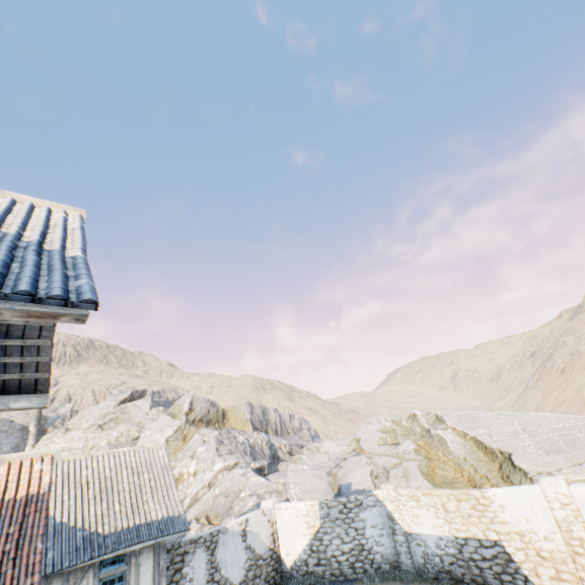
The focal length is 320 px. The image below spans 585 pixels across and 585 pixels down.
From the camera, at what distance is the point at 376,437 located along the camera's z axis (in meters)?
24.3

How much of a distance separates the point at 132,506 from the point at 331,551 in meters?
8.97

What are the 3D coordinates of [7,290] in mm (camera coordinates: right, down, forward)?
(-2493, -14, 2745)

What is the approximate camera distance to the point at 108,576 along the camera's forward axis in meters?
9.82

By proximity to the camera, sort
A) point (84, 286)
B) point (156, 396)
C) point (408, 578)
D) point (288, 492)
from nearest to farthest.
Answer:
1. point (84, 286)
2. point (408, 578)
3. point (288, 492)
4. point (156, 396)

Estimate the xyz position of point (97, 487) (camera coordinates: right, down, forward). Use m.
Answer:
(-6.98, 6.97, 11.40)

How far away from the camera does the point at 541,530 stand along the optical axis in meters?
10.6

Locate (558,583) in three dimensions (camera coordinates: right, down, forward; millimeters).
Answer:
(7963, 8769, 10113)

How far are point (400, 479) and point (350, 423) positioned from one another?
63595 mm

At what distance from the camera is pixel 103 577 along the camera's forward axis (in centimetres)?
974

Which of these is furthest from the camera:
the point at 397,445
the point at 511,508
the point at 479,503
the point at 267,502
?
the point at 397,445

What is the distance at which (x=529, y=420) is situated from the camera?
16.6 metres

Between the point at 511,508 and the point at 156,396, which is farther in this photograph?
the point at 156,396

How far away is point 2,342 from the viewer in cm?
566

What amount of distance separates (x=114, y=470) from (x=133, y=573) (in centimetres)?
337

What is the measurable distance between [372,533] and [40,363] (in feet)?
49.1

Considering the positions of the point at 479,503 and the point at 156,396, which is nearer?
the point at 479,503

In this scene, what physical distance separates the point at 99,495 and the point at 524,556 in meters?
14.3

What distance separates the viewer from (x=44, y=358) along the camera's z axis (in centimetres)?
615

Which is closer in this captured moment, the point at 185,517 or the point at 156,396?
the point at 185,517

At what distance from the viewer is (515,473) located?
46.1ft

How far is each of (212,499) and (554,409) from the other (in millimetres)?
62782

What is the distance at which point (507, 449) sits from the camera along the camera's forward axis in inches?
609
